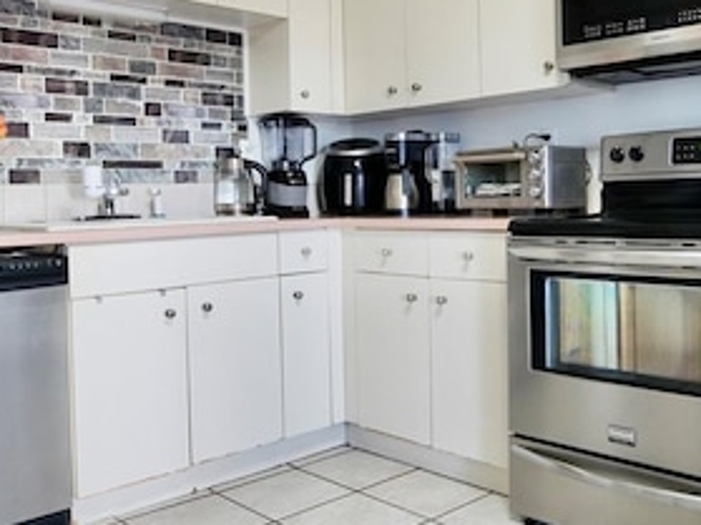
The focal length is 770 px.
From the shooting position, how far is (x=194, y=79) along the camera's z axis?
11.1 ft

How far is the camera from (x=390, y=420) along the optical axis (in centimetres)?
309

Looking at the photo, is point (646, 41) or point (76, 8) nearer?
point (646, 41)

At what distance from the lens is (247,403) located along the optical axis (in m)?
2.99

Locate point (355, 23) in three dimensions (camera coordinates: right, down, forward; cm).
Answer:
(2, -111, 346)

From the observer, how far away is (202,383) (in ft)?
9.38

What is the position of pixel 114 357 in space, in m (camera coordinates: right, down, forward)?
(-0.78, 0.30, 2.64)

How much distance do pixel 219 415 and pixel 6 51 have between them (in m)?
1.57

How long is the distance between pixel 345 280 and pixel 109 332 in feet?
3.31

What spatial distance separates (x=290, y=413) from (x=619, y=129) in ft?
5.55

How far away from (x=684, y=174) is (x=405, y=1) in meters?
1.41

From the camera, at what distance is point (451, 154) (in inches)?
132

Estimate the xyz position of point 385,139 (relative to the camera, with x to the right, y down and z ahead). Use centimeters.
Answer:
(16, -55, 337)

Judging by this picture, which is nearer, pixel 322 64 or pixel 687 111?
pixel 687 111

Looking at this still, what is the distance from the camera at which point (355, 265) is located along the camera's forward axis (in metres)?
3.19

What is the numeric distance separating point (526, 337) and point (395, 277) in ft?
2.32

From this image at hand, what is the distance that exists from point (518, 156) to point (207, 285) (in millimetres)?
1231

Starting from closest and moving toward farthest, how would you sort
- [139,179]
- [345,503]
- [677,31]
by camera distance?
[677,31] → [345,503] → [139,179]

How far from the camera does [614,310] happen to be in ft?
7.35

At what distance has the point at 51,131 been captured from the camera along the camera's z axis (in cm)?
299

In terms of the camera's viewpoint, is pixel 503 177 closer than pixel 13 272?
No

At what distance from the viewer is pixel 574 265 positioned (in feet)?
7.54

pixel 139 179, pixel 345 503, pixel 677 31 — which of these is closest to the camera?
pixel 677 31
